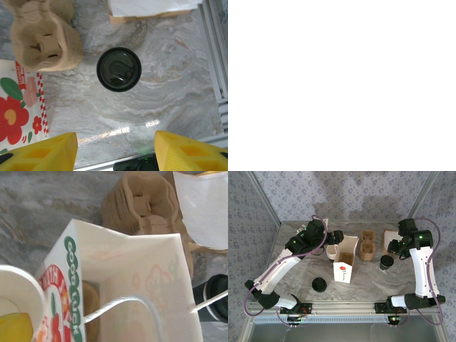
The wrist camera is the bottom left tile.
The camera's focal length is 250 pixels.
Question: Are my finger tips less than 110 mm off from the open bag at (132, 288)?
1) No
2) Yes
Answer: 1

